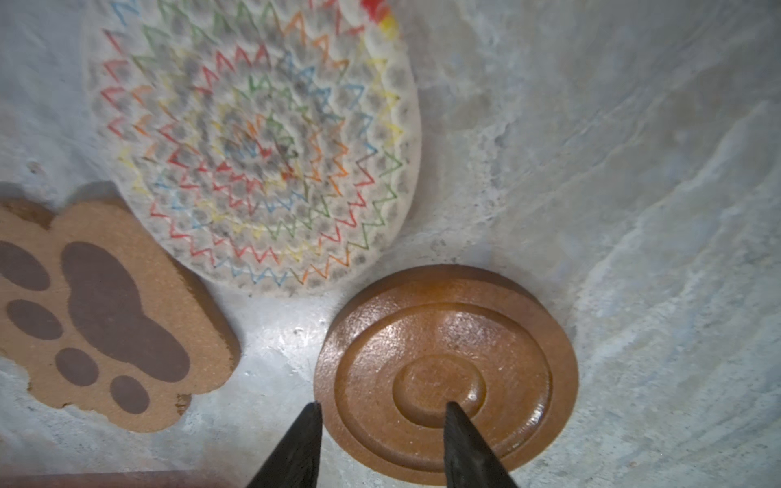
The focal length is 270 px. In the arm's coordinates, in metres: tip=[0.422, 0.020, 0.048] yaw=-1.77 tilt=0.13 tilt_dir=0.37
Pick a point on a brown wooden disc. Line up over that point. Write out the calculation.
Brown wooden disc: at (443, 338)
Where the gripper would land: (384, 364)
Error right in the image ~ 0.024 m
Error up in the image ~ 0.014 m
Image right, in the arm's axes = (cos(yaw), sin(yaw)) = (cos(-1.77), sin(-1.77)) = (-0.198, -0.980)
Image up, in the arm's axes = (-sin(yaw), cos(yaw)) = (0.980, -0.198)
Move = error right * image right + error up * image up = 0.024 * (-0.198, -0.980) + 0.014 * (0.980, -0.198) = (0.009, -0.026) m
New position = tip + move = (0.422, 0.020) + (0.009, -0.026) = (0.431, -0.006) m
Distance to move = sqrt(0.009**2 + (-0.026)**2) = 0.028 m
Lined up already (within 0.02 m)? 0.028 >= 0.02, so no
